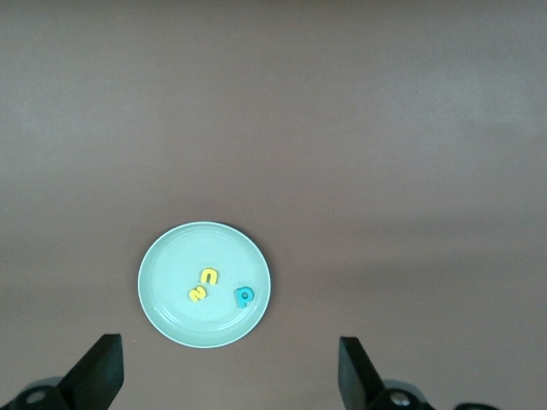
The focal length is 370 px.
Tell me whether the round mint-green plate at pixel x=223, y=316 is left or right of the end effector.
left
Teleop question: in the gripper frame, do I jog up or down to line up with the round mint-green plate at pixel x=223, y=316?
down
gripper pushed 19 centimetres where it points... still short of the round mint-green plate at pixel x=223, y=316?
yep
